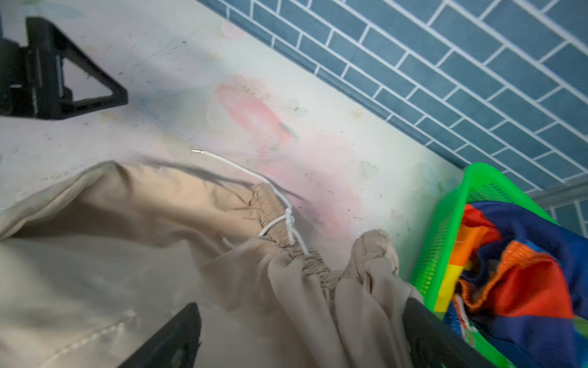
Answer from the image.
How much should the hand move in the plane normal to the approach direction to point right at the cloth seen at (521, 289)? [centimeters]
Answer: 30.4 cm right; 14.8 cm down
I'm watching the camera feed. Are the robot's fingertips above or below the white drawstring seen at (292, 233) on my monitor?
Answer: below
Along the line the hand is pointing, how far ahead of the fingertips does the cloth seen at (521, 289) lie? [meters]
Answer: 0.128 m
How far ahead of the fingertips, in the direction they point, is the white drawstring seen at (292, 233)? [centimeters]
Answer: 17.5 cm
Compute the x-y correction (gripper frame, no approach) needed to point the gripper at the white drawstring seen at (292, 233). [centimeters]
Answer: 0.5 cm left; 9.5 cm down
